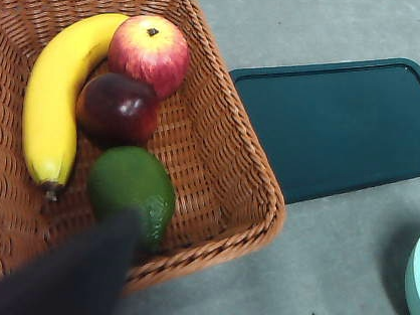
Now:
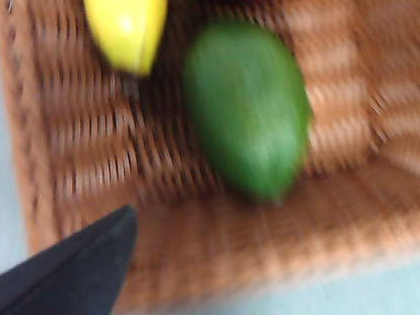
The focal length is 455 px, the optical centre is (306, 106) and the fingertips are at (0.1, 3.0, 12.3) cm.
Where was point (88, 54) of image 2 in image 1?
[22, 184]
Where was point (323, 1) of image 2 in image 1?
[180, 147]
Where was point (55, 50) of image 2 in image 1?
[4, 176]
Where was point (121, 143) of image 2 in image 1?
[39, 244]
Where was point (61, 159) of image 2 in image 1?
[4, 235]
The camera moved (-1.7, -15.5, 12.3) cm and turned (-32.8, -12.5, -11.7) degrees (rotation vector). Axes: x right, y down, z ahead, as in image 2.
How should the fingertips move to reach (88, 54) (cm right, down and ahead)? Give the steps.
Same point in image 1: (22, 184)
Lens distortion: small
Corrected for the turn = (22, 184) rotated by (32.8, 12.5, 11.7) degrees = (143, -133)
Disparity in y = -133 - 54 = -187 px
Pixels from centre = -133 - 106 = -239 px
Depth = (focal length * move down - pixels from centre * move ahead) / disparity = (455 * (-15.5) - (-239) * 12.3) / (-187) = (-7052.5 - (-2939.7)) / (-187) = -4112.8 / (-187) = 22.0 cm
Right of the camera = (x - centre x) * depth / focal length = (88 - 306) * 22.0 / 455 = -10.5 cm
Down from the camera = (y - centre y) * depth / focal length = (54 - 106) * 22.0 / 455 = -2.5 cm
Offset = (right, down, depth) - fingertips = (-10.5, -2.5, 22.0) - (0.1, 3.0, 12.3) = (-10.6, -5.5, 9.7) cm
Is that point where the fingertips would close? no
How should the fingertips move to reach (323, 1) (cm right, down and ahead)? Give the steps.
Same point in image 1: (180, 147)
Lens distortion: small
Corrected for the turn = (180, 147) rotated by (32.8, 12.5, 11.7) degrees = (298, -148)
Disparity in y = -148 - 1 = -149 px
Pixels from centre = -148 - 106 = -254 px
Depth = (focal length * move down - pixels from centre * move ahead) / disparity = (455 * (-15.5) - (-254) * 12.3) / (-149) = (-7052.5 - (-3124.2)) / (-149) = -3928.3 / (-149) = 26.4 cm
Right of the camera = (x - centre x) * depth / focal length = (323 - 306) * 26.4 / 455 = 1.0 cm
Down from the camera = (y - centre y) * depth / focal length = (1 - 106) * 26.4 / 455 = -6.1 cm
Offset = (right, down, depth) - fingertips = (1.0, -6.1, 26.4) - (0.1, 3.0, 12.3) = (0.9, -9.1, 14.1) cm
Is that point where the fingertips would close? no
